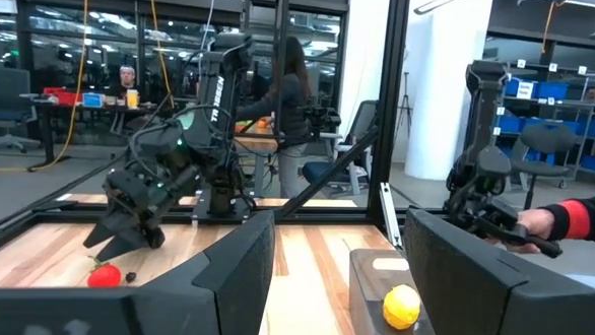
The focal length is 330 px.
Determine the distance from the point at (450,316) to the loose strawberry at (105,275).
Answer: 51 centimeters.
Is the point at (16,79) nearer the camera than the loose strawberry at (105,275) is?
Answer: No.
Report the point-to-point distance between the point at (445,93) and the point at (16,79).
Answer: 515 centimeters.
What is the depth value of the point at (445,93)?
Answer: 431 centimeters.
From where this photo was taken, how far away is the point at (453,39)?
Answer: 418 centimeters.
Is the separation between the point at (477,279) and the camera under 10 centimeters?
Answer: Yes.
